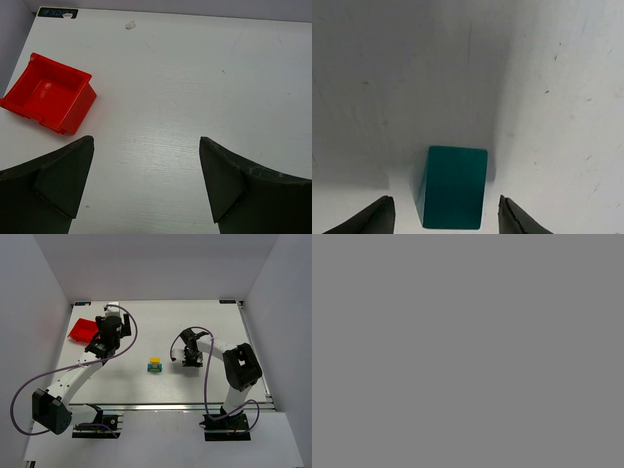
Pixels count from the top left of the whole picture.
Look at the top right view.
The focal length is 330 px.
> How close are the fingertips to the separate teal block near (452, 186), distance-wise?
12 millimeters, roughly.
